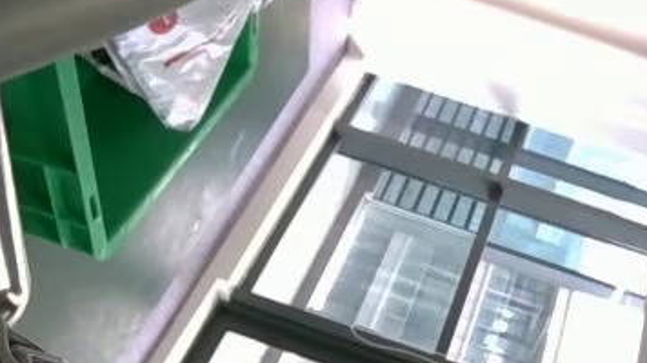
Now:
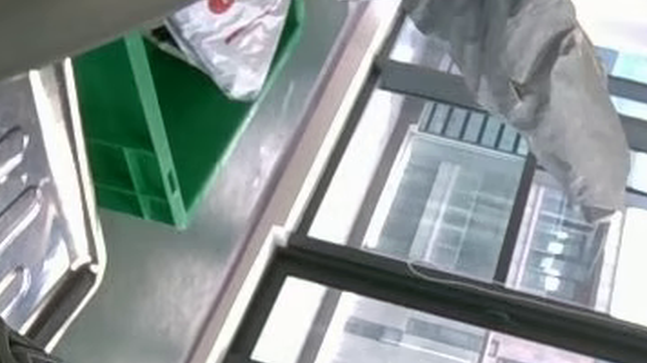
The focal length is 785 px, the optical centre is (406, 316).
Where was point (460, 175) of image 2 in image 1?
[412, 246]
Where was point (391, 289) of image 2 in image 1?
[333, 353]
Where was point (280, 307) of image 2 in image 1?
[217, 362]
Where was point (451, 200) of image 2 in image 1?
[401, 270]
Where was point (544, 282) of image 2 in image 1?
[487, 359]
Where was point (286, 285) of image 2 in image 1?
[225, 341]
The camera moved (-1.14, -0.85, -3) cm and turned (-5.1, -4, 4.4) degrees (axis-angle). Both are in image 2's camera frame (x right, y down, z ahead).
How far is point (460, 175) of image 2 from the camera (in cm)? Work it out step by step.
Match in image 1: (412, 246)
Lens distortion: small
Corrected for the turn = (412, 246) rotated by (5.1, 4, -4.4) degrees = (459, 172)
Parallax in y = 172 − 175 = -3 px, too small to triangulate
Estimated depth ≈ 362.2 cm
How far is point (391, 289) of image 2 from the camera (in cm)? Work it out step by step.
Match in image 1: (333, 353)
Lens distortion: small
Corrected for the turn = (333, 353) rotated by (5.1, 4, -4.4) degrees = (388, 286)
Parallax in x = 388 − 391 = -3 px, too small to triangulate
Estimated depth ≈ 322.1 cm
